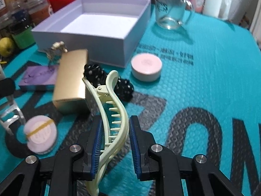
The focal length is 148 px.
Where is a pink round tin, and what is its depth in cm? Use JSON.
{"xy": [146, 68], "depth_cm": 22.1}
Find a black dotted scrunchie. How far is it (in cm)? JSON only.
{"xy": [124, 89], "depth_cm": 19.7}
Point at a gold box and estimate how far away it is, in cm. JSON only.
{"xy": [71, 82], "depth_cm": 19.2}
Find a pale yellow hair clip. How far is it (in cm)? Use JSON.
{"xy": [123, 121], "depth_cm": 10.9}
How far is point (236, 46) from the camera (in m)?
0.28
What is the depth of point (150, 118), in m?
0.19
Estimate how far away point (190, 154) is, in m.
0.15
